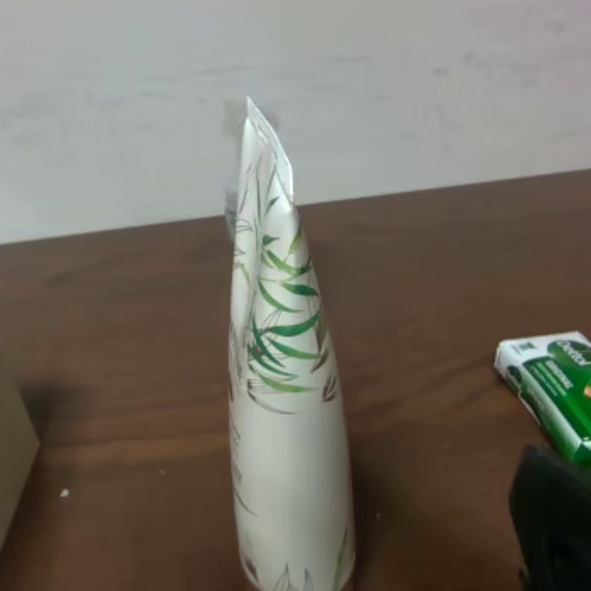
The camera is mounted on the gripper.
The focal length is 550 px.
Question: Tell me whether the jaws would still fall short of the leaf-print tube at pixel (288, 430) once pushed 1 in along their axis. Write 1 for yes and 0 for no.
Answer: 1

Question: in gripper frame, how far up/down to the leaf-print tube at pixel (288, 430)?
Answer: 1.7 in down

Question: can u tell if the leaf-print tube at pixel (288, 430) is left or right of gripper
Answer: right

